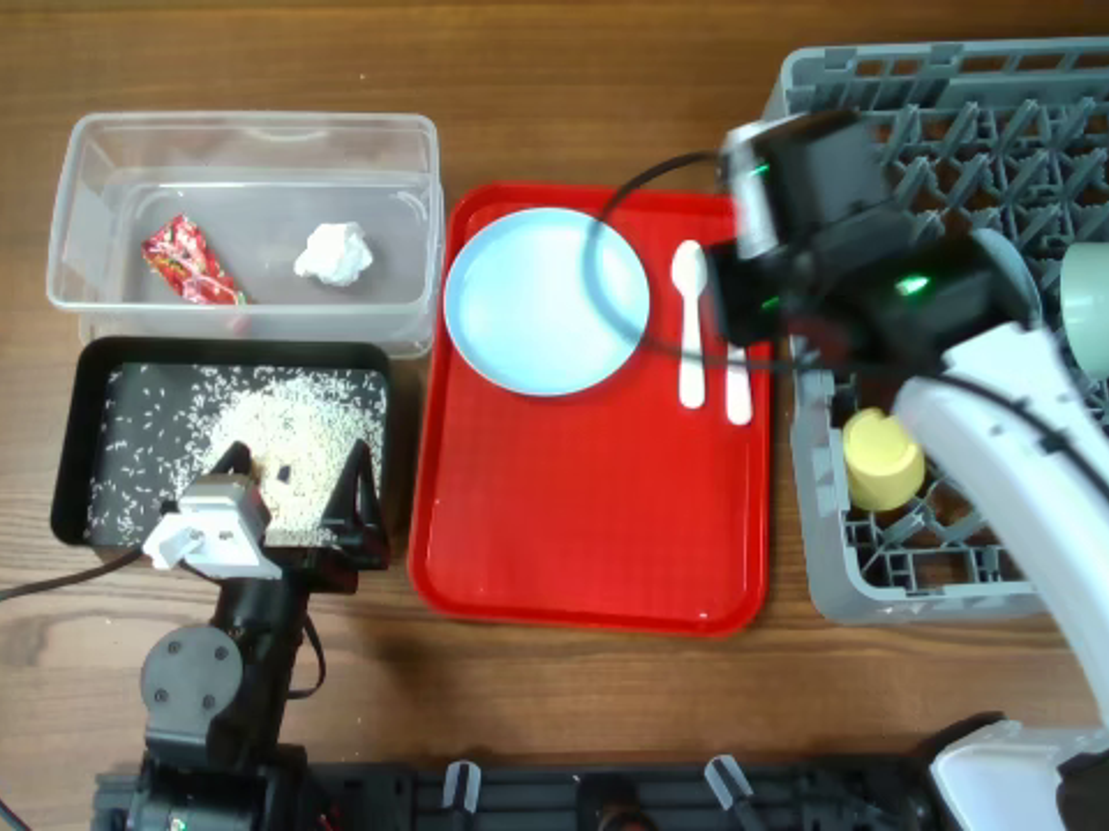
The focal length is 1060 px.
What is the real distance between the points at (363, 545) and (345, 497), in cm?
3.4
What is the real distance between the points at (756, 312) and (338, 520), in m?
0.294
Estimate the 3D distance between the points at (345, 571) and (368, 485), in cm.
6.1
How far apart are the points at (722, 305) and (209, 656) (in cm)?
36.5
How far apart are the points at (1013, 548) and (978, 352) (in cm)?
8.8
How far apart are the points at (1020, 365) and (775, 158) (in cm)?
16.1
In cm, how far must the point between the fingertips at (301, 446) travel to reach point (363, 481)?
5.6
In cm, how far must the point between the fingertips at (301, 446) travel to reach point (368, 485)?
6.1
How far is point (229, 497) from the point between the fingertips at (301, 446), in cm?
6.6
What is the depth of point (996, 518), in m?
0.469
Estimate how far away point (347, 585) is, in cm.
70.9
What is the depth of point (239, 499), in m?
0.762
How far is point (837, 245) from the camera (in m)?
0.531
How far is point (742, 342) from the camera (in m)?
0.664
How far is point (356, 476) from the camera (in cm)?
71.1
